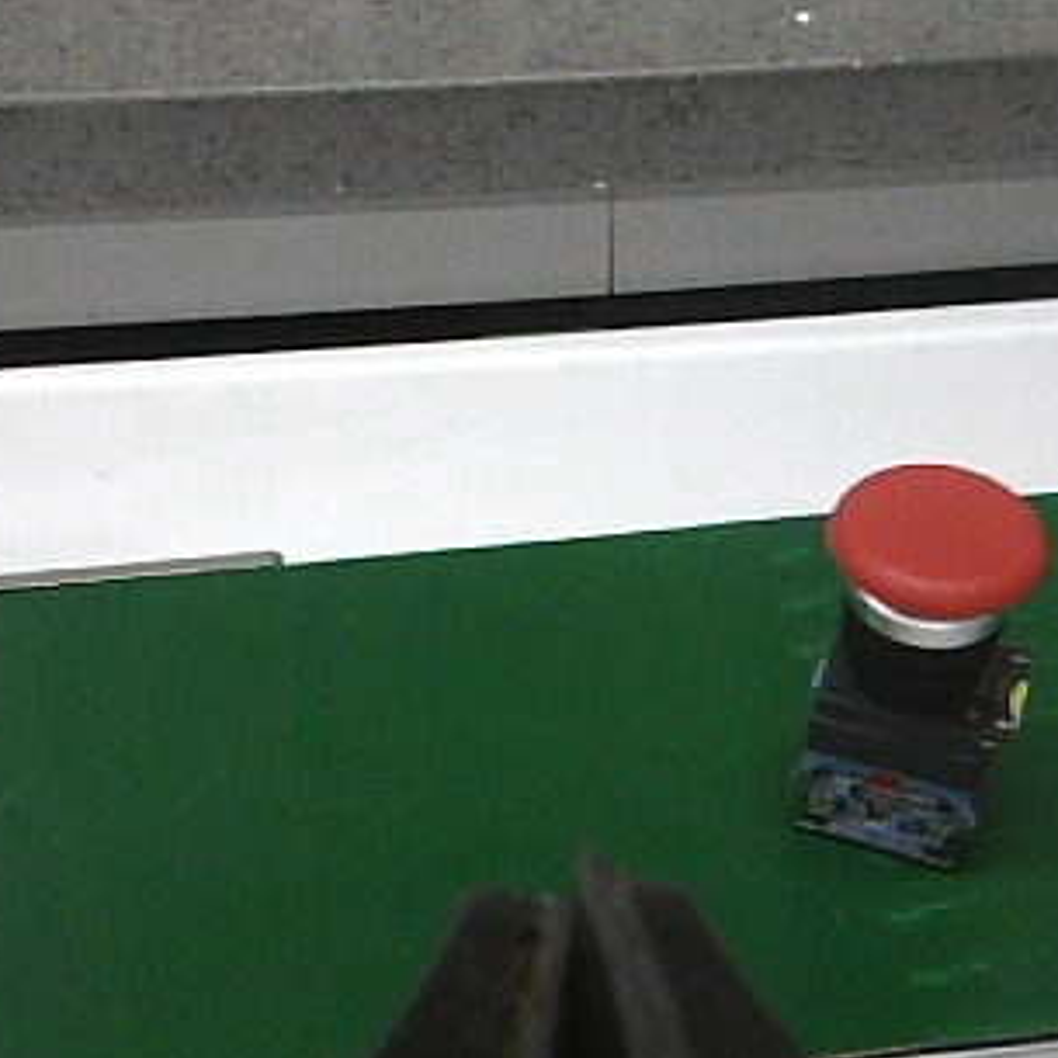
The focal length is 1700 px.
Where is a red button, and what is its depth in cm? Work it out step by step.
Pixel: (931, 539)
Edges: (830, 542), (1049, 542)
Span in the image = 1049 - 830 = 219 px
Physical span ≈ 3.8 cm
Distance from the camera = focal length · physical span / span in the image = 1700 · 3.8 / 219 = 29.5 cm
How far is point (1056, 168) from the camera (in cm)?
57.3
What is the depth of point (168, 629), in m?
0.39
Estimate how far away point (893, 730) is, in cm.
31.7
